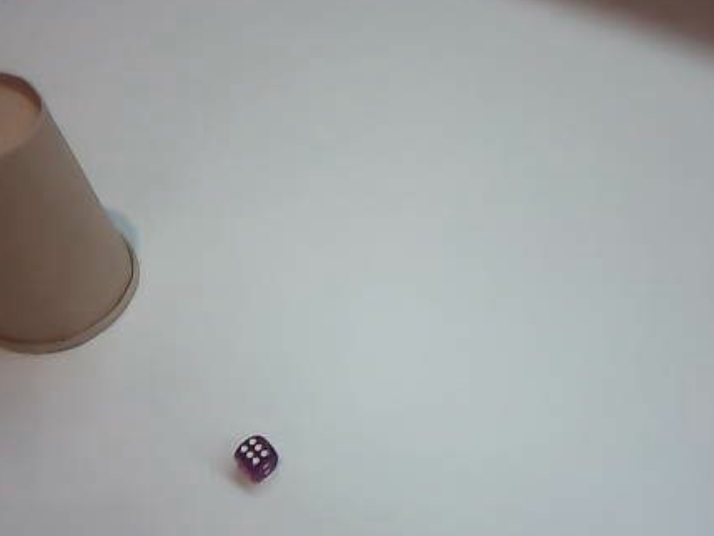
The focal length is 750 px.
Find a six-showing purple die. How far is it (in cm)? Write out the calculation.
Location: (258, 458)
Endpoints: (241, 442), (271, 471)
Size in pixels = sqrt((271 - 241)**2 + (471 - 442)**2) = 42 px
Real size ~ 1.5 cm
Depth = focal length * real size / size in pixels = 750 * 1.5 / 42 = 26.8 cm
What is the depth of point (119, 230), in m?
0.359
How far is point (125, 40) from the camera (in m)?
0.451
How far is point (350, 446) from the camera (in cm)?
29.5
